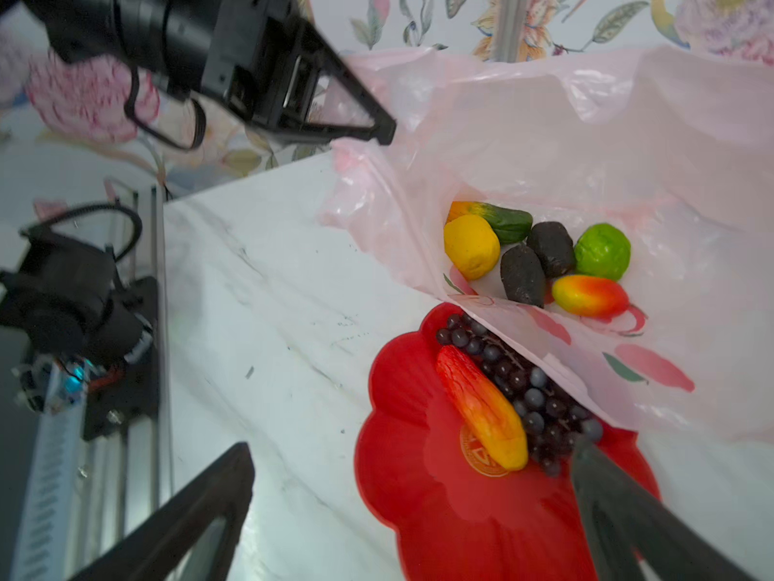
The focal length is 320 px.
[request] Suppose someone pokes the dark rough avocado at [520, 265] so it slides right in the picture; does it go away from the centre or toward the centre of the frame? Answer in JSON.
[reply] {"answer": "away from the centre"}
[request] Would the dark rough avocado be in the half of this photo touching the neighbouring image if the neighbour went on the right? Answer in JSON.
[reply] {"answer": "yes"}
